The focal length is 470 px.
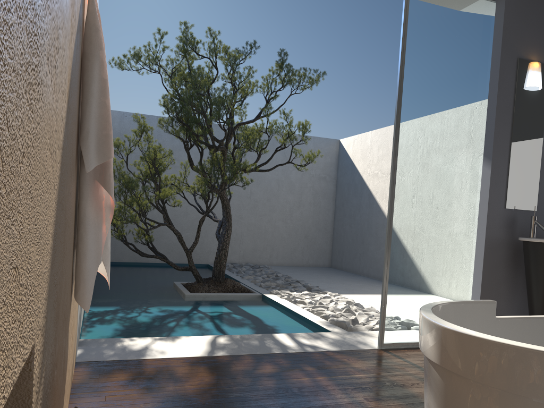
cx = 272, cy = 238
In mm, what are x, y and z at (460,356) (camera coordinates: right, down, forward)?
(561, 354, 1401)

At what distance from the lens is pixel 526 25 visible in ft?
13.1

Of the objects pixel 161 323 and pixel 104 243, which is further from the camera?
pixel 161 323

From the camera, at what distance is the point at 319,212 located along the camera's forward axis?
10029mm

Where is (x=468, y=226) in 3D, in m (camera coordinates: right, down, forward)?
(1.70, -0.10, 4.06)

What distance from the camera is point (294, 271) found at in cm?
892

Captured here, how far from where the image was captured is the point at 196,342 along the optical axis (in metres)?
3.66

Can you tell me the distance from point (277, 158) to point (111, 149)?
758cm

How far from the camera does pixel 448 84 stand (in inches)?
153

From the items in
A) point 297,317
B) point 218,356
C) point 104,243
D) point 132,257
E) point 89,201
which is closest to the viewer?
point 89,201

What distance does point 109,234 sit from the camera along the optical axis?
8.52 feet

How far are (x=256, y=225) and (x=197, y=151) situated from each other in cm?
187

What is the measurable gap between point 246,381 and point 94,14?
2.13 meters

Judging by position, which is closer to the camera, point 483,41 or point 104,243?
point 104,243

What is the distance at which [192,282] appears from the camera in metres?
6.83

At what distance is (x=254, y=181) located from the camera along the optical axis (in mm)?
9496

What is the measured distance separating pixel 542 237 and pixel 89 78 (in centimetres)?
392

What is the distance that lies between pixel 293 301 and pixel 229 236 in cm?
131

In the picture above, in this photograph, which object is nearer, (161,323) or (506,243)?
(506,243)

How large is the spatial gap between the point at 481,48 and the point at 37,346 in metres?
4.18

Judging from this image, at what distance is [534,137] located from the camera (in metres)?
4.08

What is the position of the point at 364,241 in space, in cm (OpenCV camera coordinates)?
(176, 7, 897)

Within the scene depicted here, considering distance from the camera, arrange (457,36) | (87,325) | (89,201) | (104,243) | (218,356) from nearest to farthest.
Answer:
(89,201), (104,243), (218,356), (457,36), (87,325)
